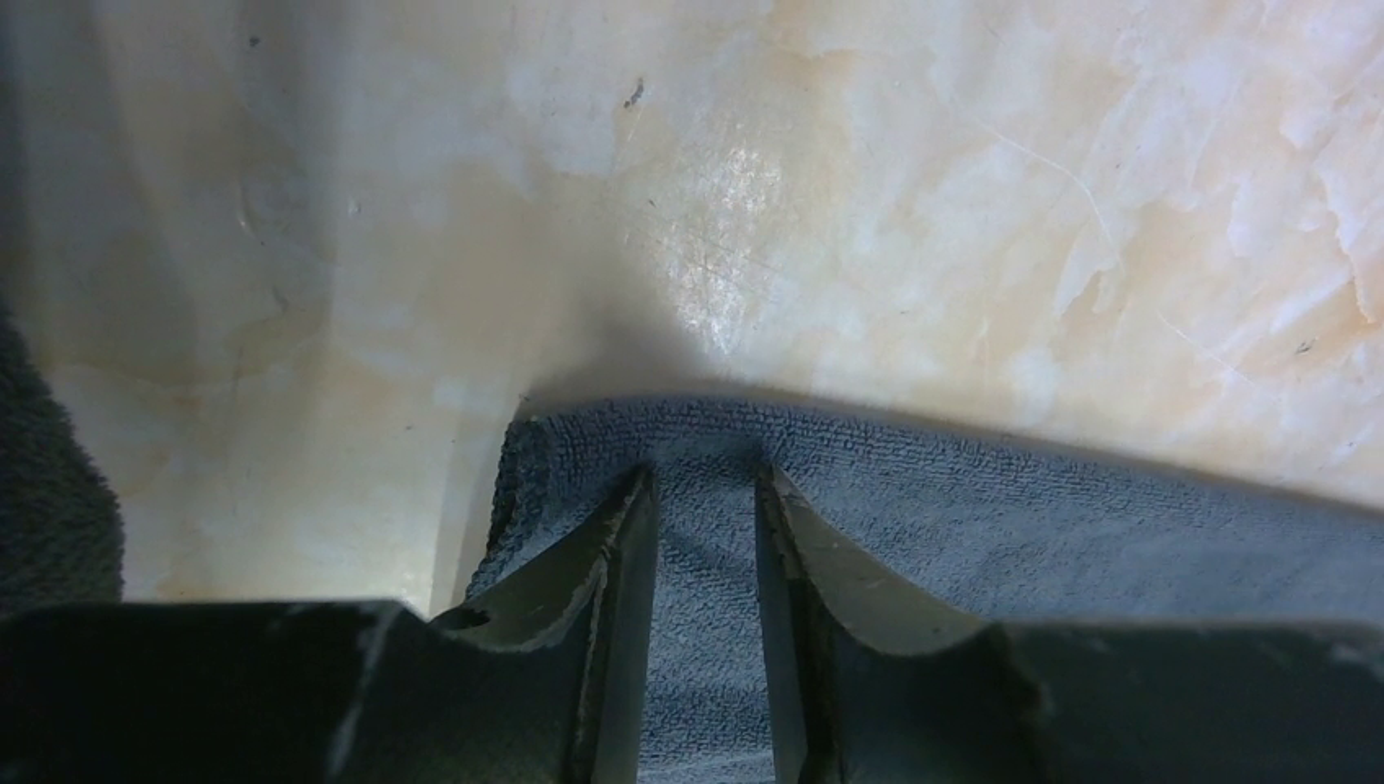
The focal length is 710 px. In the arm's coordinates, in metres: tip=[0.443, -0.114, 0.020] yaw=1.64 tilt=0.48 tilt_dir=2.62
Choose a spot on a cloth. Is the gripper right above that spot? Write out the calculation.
Cloth: pixel (59, 513)
Going straight down, the gripper lands at: (700, 477)
Gap right in the picture ≈ -0.087 m
Gap up in the picture ≈ 0.037 m, ignoring height (the point only appears below the landing spot because of the viewpoint)
Picture right, in the arm's axes = (cos(yaw), sin(yaw)) = (cos(1.64), sin(1.64)) = (-0.069, 0.998)
Picture up, in the arm's axes = (-sin(yaw), cos(yaw)) = (-0.998, -0.069)
Move = gap right × picture right + gap up × picture up = -0.087 × (-0.069, 0.998) + 0.037 × (-0.998, -0.069) = (-0.031, -0.089) m
New position = tip + move = (0.443, -0.114) + (-0.031, -0.089) = (0.412, -0.203) m
Length of the move = √((-0.031)² + (-0.089)²) = 0.094 m
Lined up (within 0.02 m)? 0.094 ≥ 0.02, so no
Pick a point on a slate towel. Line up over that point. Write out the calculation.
Slate towel: pixel (1030, 531)
Going straight down, the gripper lands at: (700, 477)
Gap right in the picture ≈ 0.098 m
Gap up in the picture ≈ -0.038 m
Picture right, in the arm's axes = (cos(yaw), sin(yaw)) = (cos(1.64), sin(1.64)) = (-0.069, 0.998)
Picture up, in the arm's axes = (-sin(yaw), cos(yaw)) = (-0.998, -0.069)
Move = gap right × picture right + gap up × picture up = 0.098 × (-0.069, 0.998) + (-0.038) × (-0.998, -0.069) = (0.031, 0.100) m
New position = tip + move = (0.443, -0.114) + (0.031, 0.100) = (0.474, -0.014) m
Length of the move = √(0.031² + 0.100²) = 0.105 m
Already lined up (within 0.02 m)? 0.105 ≥ 0.02, so no
